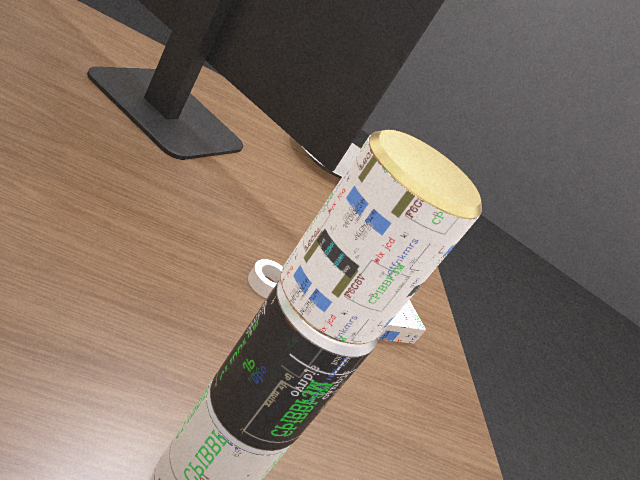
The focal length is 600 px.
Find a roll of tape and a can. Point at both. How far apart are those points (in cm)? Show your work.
Roll of tape: at (260, 280), depth: about 70.7 cm
Can: at (378, 237), depth: about 31.0 cm
Offset in the image plane: about 11.2 cm
Depth offset = 70.7 - 31.0 = 39.7 cm
Distance = sqrt(offset in the image plane^2 + depth offset^2) = sqrt(11.2^2 + 39.7^2) = 41.2 cm
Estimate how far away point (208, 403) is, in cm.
41.6
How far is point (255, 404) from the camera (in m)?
0.379
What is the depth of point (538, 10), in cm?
335.0
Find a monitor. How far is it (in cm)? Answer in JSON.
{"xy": [274, 65], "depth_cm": 81.4}
